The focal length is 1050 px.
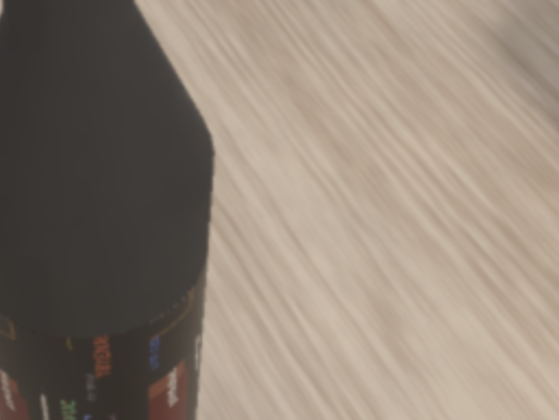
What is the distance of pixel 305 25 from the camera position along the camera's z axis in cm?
62.4

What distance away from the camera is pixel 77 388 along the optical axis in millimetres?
313

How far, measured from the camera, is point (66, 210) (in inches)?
10.18

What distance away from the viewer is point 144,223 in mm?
268

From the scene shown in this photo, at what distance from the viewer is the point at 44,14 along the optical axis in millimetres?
233
